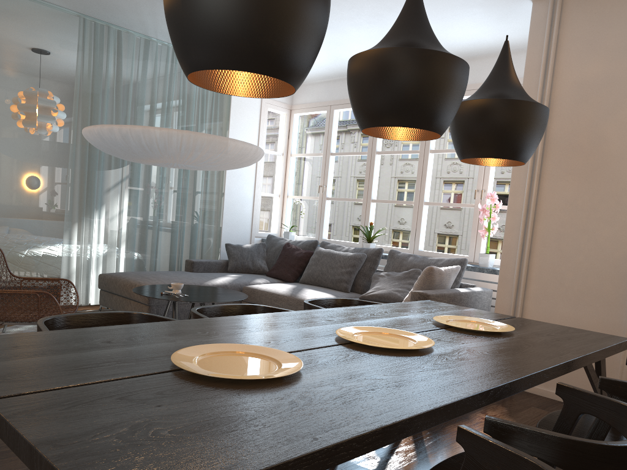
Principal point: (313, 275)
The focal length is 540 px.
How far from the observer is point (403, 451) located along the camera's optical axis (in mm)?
2668

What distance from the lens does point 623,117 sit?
3.47 m

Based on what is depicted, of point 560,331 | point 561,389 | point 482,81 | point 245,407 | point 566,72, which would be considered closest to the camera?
point 245,407

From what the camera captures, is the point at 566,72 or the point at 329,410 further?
the point at 566,72

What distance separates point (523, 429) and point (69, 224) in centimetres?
489

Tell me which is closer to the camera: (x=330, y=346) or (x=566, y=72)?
(x=330, y=346)

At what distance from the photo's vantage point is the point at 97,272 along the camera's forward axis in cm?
540

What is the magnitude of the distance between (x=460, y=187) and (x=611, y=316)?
6069cm

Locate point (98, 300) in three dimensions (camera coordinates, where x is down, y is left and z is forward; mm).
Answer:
(253, 2160, 5449)

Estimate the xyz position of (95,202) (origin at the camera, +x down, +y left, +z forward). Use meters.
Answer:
(-0.72, 2.13, 5.29)

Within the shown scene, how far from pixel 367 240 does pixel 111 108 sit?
2.90m

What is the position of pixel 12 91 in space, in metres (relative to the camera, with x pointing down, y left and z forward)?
(-1.58, 2.58, 4.65)

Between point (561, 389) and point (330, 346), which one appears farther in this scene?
point (330, 346)

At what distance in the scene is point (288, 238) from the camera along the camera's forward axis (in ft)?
21.8

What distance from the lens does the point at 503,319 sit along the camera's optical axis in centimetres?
273

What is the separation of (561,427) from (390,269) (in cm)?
348

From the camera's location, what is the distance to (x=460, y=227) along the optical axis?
6141cm

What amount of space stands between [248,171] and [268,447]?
19.3ft

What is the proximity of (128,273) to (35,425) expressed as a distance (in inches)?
175

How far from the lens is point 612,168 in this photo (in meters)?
3.51

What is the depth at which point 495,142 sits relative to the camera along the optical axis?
2.21 meters

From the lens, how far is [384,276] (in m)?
4.93

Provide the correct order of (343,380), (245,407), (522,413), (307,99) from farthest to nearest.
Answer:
(307,99) → (522,413) → (343,380) → (245,407)
